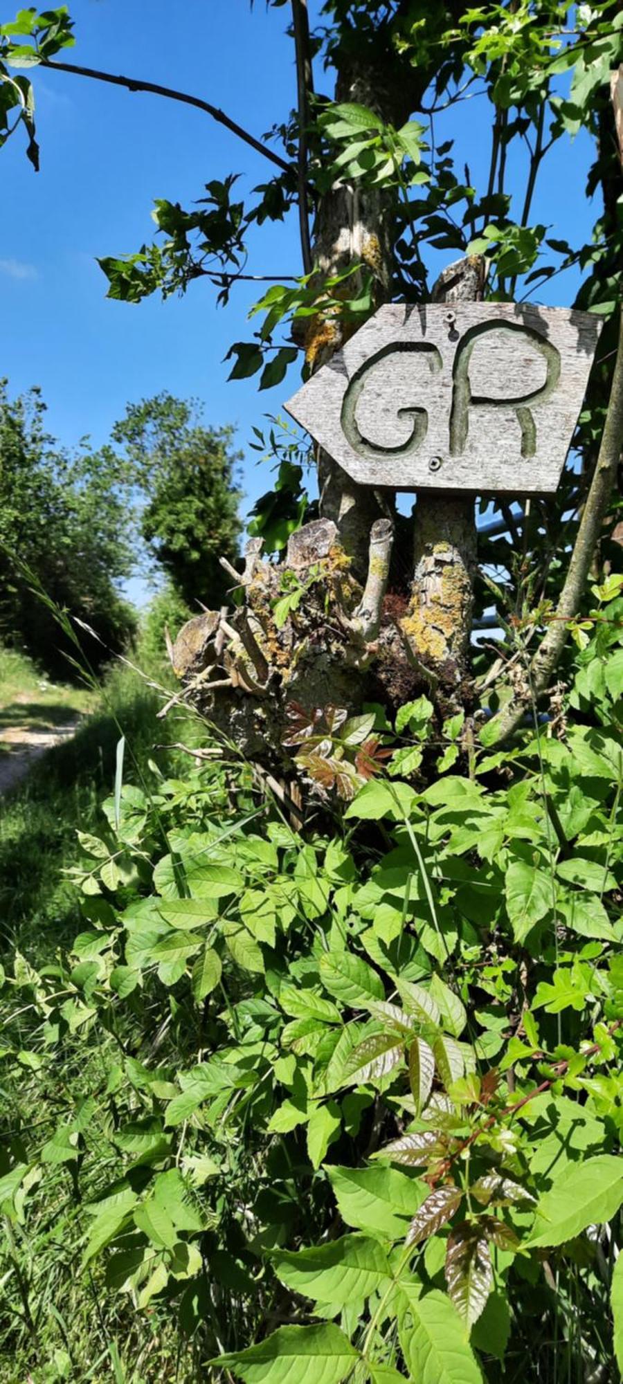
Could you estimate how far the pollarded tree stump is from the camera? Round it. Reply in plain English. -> 1.2 metres.
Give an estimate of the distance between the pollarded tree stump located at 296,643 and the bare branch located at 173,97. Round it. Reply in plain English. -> Approximately 0.9 metres.
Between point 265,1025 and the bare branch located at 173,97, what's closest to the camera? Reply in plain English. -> Point 265,1025.
